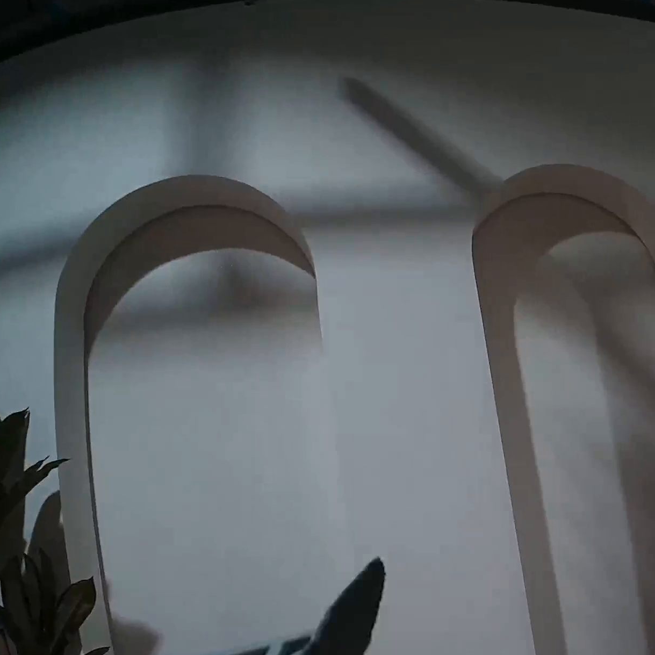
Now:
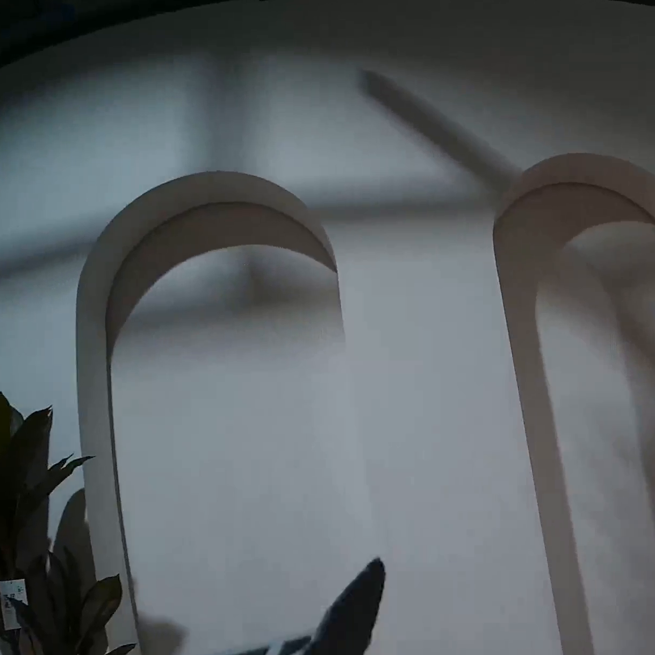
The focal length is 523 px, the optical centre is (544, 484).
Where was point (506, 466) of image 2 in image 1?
[482, 473]
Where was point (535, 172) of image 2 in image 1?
[516, 182]
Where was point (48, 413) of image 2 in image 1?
[25, 415]
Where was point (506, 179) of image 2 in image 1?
[486, 188]
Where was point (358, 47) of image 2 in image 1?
[341, 53]
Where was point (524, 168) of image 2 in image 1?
[504, 177]
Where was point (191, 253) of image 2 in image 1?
[170, 256]
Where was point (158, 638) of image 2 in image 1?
[132, 641]
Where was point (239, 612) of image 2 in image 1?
[213, 616]
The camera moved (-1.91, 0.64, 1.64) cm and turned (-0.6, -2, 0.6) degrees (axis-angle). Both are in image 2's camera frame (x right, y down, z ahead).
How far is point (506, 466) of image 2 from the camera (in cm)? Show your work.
Same point in image 1: (482, 473)
Lens distortion: small
Corrected for the turn = (482, 473) rotated by (0.6, 2, -0.6) degrees = (500, 468)
Shift in x = 500 - 506 = -6 px, too small to triangulate
Estimated depth ~ 161.7 cm
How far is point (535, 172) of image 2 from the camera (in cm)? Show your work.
Same point in image 1: (516, 182)
Lens distortion: too large to triangulate
Estimated depth ~ 175.6 cm
